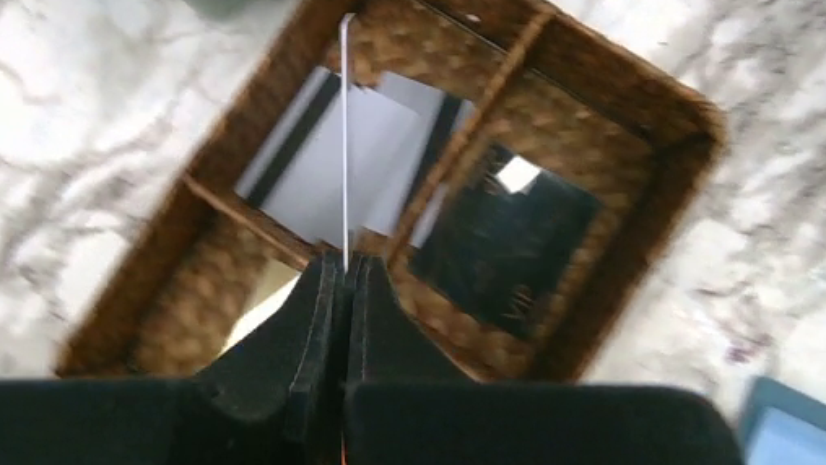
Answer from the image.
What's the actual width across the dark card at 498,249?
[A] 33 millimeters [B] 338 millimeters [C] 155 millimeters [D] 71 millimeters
D
